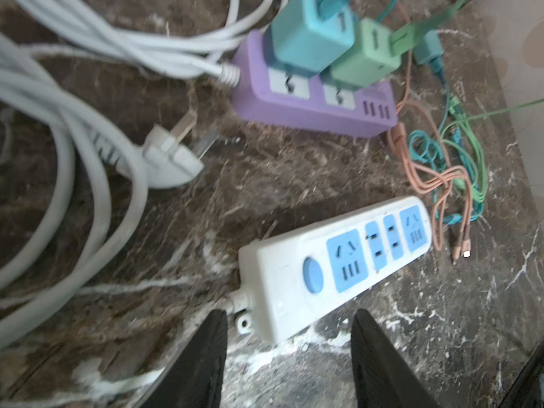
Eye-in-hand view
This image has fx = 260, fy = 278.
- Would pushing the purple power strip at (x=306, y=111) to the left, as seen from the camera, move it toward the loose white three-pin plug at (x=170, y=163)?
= yes
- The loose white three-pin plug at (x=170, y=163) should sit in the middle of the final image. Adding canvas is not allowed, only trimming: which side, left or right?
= right
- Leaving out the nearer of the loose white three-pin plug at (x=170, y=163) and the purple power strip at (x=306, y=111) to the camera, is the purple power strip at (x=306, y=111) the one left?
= yes
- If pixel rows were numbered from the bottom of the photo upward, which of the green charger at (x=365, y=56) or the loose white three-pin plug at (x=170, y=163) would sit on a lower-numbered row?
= the loose white three-pin plug
